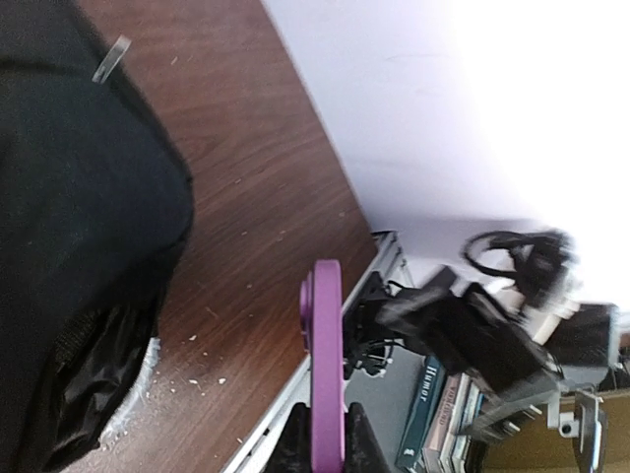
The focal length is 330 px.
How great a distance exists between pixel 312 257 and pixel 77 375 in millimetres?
327

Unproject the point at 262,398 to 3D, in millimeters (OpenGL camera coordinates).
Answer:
(-66, -165, -330)

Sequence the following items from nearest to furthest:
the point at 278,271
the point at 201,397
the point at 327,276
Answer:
the point at 327,276 < the point at 201,397 < the point at 278,271

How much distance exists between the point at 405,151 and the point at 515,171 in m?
0.203

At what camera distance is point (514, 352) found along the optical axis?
207 millimetres

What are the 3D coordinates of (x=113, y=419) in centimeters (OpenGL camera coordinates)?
(-15.6, -12.9, -19.0)

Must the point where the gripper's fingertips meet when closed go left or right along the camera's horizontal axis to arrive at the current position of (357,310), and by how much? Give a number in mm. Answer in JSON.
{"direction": "right", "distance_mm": 51}

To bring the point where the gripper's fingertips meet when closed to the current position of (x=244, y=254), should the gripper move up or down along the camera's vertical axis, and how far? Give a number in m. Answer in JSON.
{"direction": "up", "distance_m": 0.044}

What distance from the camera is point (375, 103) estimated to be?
54.9cm

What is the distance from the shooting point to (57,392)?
150mm

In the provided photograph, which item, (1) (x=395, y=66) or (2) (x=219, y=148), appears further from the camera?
(1) (x=395, y=66)

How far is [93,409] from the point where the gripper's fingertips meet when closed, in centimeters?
17.7

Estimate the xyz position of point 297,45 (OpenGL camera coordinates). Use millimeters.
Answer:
(-48, 379, -549)

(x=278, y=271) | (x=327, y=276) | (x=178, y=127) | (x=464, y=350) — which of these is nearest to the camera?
(x=327, y=276)

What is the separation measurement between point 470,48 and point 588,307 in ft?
1.382

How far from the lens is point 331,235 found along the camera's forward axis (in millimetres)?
495

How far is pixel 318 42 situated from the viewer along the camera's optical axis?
0.532m

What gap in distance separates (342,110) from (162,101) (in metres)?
0.365

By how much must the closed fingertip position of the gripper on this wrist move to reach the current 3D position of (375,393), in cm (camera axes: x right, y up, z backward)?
(8.5, -19.0, -41.4)

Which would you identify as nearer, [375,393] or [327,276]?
[327,276]

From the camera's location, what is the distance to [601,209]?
44.5cm

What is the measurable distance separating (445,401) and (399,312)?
0.477 m

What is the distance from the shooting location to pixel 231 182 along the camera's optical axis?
1.168 ft

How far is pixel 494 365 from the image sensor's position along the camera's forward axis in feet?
0.714

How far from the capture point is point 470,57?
0.438 m

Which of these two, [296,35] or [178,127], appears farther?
[296,35]

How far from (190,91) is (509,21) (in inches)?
18.70
